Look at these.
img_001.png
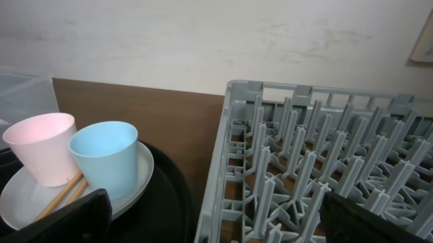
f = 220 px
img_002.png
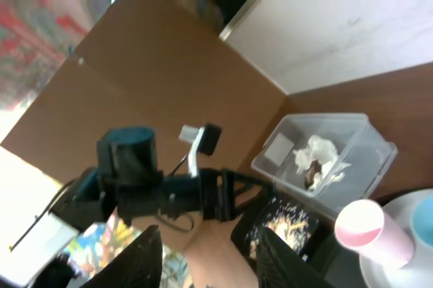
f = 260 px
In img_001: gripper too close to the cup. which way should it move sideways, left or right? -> Right
